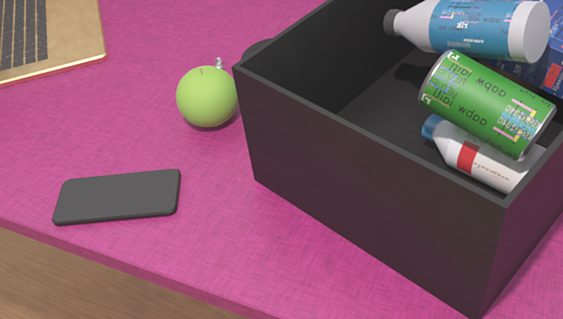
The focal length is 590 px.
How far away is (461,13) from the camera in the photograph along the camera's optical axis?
1.983 ft

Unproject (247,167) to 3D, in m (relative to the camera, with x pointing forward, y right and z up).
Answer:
(0.736, -0.042, -0.010)

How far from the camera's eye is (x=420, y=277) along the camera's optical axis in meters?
0.582

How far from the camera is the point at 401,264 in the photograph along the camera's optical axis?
1.947ft

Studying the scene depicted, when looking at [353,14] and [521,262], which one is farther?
[353,14]

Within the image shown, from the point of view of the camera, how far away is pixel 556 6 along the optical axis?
65.5cm

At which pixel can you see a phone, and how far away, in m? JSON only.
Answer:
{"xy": [117, 197], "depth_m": 0.712}

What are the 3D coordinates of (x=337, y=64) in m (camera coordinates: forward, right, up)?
(0.733, 0.069, 0.117)

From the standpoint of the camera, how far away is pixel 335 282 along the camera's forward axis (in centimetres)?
60.7

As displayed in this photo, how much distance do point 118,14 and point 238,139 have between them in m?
0.407

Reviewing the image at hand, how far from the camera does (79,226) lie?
698 mm

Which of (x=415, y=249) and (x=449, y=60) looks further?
(x=449, y=60)

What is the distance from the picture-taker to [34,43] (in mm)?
969

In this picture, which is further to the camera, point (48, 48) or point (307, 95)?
point (48, 48)

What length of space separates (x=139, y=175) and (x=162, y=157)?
43 millimetres

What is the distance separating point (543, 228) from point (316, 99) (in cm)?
29.6

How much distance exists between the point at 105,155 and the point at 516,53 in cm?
51.2

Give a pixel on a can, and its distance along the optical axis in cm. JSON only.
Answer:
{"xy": [485, 104], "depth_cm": 57.7}

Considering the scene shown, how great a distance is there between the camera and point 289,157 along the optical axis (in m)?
0.626

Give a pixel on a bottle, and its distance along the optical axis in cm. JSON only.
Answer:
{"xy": [475, 28], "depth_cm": 59.1}
